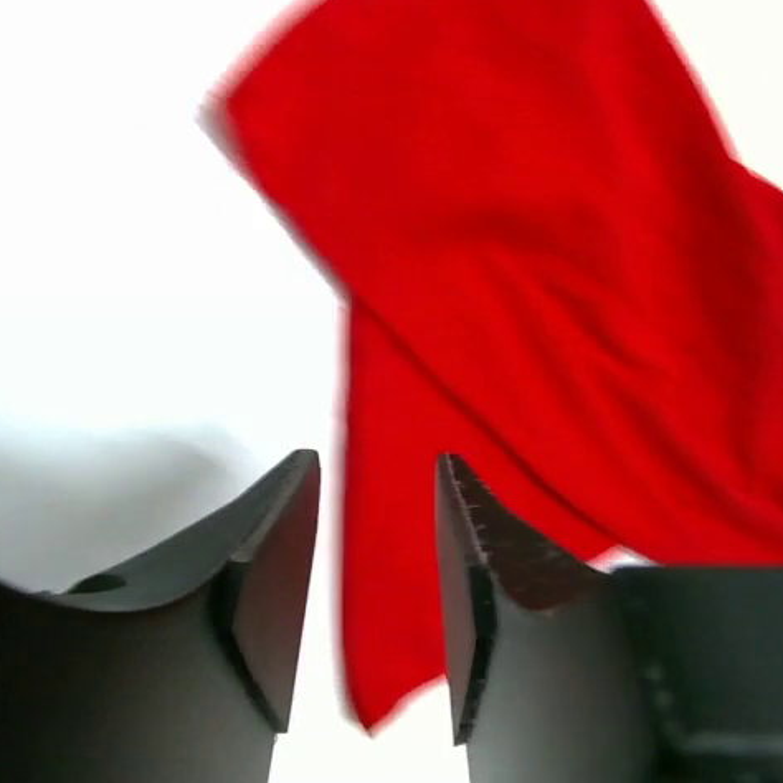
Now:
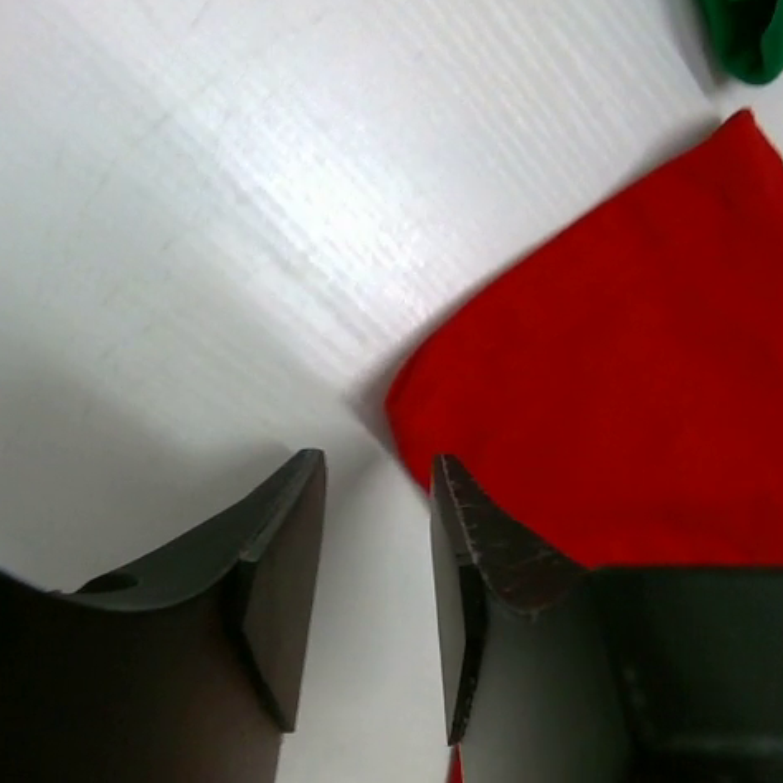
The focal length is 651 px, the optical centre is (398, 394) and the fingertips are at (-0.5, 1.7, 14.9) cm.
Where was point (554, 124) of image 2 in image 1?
out of view
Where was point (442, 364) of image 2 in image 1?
[275, 84]
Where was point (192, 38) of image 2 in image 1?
out of view
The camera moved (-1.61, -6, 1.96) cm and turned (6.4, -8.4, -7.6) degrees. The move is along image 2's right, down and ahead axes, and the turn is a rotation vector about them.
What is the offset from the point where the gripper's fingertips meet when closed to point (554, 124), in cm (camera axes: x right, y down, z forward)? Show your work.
Same point in image 1: out of view, so can't triangulate
Depth ≈ 17.2 cm
Right of the camera = (x - centre x) · depth / focal length = (554 - 398) · 17.2 / 651 = 4.1 cm
Down from the camera = (y - centre y) · depth / focal length = (124 - 394) · 17.2 / 651 = -7.1 cm
Offset = (right, down, depth) - fingertips = (4.1, -7.1, 17.2) - (-0.5, 1.7, 14.9) = (4.6, -8.8, 2.3) cm
Between the fingers? no
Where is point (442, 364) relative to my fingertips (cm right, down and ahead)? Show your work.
Same point in image 1: (275, 84)
Lens distortion: small
Corrected for the turn = (275, 84) rotated by (-6.4, 8.4, 7.6) degrees = (410, 166)
Parallax in y = 166 - 364 = -198 px
Pixels from centre = 166 - 394 = -228 px
Depth = (focal length · move down - pixels from centre · move ahead) / parallax = (651 · (-6) - (-228) · 1.96) / (-198) = (-3906 - (-446.88)) / (-198) = -3459.12 / (-198) = 17.5 cm
Right of the camera = (x - centre x) · depth / focal length = (442 - 398) · 17.5 / 651 = 1.2 cm
Down from the camera = (y - centre y) · depth / focal length = (364 - 394) · 17.5 / 651 = -0.8 cm
Offset = (right, down, depth) - fingertips = (1.2, -0.8, 17.5) - (-0.5, 1.7, 14.9) = (1.7, -2.5, 2.6) cm
Between the fingers? no
